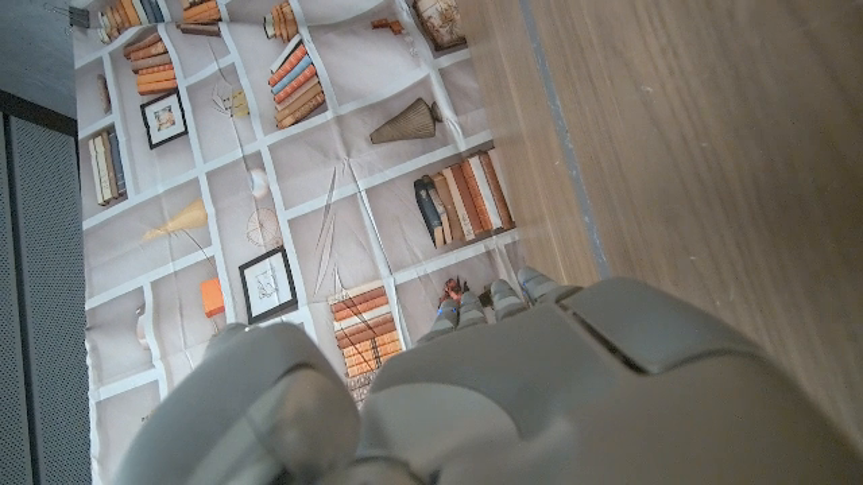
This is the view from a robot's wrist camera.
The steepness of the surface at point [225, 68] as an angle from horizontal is 86 deg.
